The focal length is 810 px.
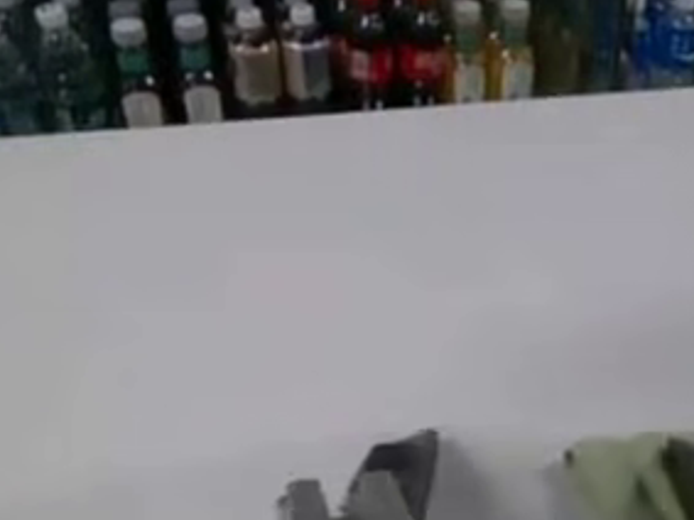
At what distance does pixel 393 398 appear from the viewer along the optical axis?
0.836 ft

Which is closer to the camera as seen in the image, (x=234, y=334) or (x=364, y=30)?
(x=234, y=334)

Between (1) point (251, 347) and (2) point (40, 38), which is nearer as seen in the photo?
(1) point (251, 347)

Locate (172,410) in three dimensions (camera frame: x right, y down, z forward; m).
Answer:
(-0.051, 0.045, 0.257)

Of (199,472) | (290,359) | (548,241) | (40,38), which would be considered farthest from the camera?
(40,38)

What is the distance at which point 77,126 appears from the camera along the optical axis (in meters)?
1.120

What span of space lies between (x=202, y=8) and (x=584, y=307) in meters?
0.984

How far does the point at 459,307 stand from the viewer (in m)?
0.285

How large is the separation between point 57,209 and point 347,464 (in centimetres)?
17.3

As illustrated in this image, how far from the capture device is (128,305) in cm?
29.6

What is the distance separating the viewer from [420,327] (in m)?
0.279

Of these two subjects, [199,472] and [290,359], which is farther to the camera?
[290,359]

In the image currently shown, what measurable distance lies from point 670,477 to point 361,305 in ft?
0.399

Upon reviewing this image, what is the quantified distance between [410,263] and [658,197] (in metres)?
0.116

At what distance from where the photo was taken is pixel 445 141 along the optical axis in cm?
37.4

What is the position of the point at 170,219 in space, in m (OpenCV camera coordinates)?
(-0.067, -0.016, 0.336)

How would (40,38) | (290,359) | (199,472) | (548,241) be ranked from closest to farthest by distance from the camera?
(199,472) → (290,359) → (548,241) → (40,38)

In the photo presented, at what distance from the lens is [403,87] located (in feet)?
3.807

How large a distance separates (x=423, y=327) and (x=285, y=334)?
46 millimetres

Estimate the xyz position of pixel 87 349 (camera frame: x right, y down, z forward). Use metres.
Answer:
(-0.081, 0.029, 0.281)

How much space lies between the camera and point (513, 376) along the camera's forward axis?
257mm

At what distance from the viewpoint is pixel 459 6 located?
1.098m

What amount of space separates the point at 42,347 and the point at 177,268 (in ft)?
0.170
